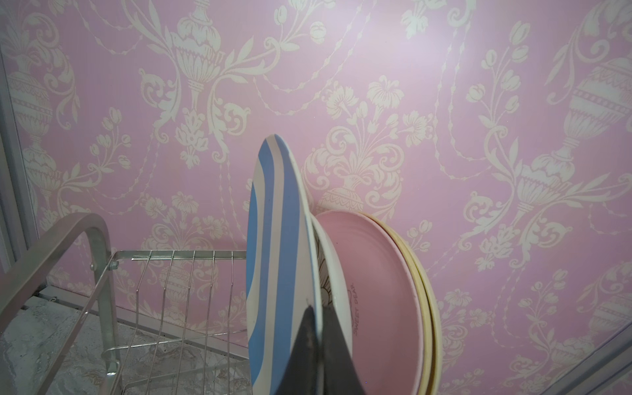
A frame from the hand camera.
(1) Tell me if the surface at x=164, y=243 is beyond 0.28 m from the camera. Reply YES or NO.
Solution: YES.
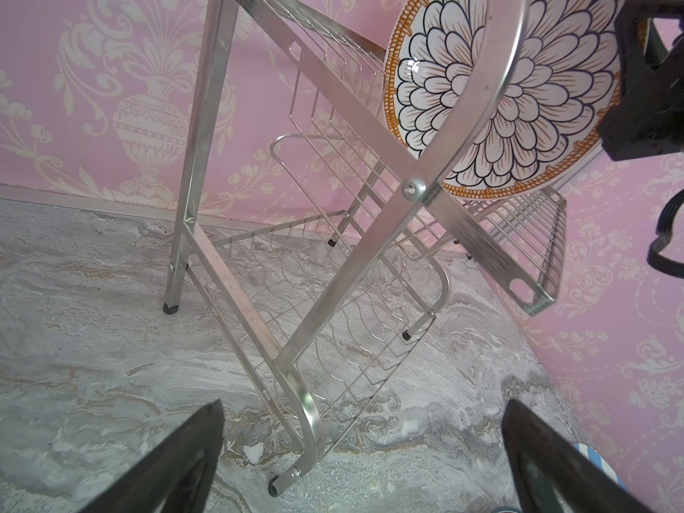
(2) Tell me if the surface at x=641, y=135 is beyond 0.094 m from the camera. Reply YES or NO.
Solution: YES.
